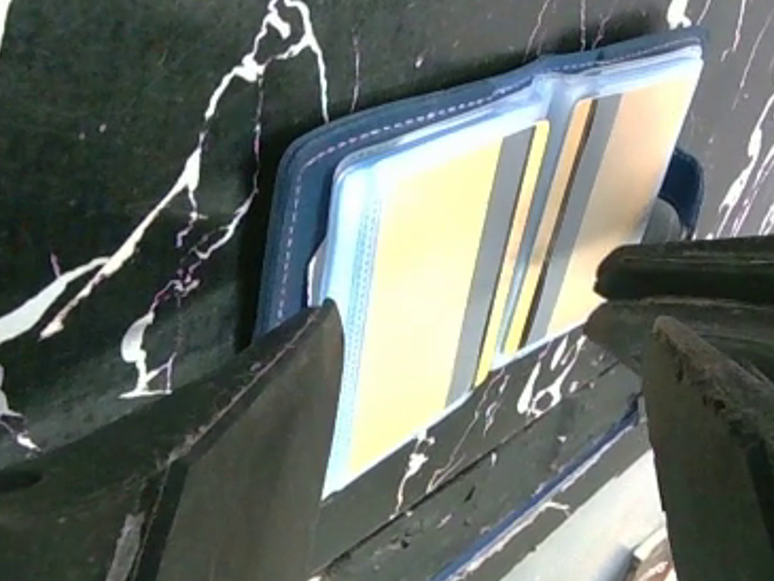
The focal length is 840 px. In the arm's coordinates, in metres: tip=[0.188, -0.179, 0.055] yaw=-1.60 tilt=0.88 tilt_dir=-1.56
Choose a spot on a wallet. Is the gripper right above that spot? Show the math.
Wallet: at (459, 215)
Where the gripper would land: (370, 235)
Error right in the picture ≈ 0.023 m
Error up in the picture ≈ -0.014 m (measured in the arm's xy plane; from this camera angle, the point appears above the landing spot)
Picture right, in the arm's axes = (cos(yaw), sin(yaw)) = (cos(-1.60), sin(-1.60)) = (-0.029, -1.000)
Picture up, in the arm's axes = (-sin(yaw), cos(yaw)) = (1.000, -0.029)
Move = error right * picture right + error up * picture up = 0.023 * (-0.029, -1.000) + (-0.014) * (1.000, -0.029) = (-0.015, -0.023) m
Goal = tip + move = (0.188, -0.179) + (-0.015, -0.023) = (0.173, -0.202) m
Length of the move = sqrt((-0.015)^2 + (-0.023)^2) = 0.027 m
Lined up (within 0.02 m)? 0.027 >= 0.02, so no
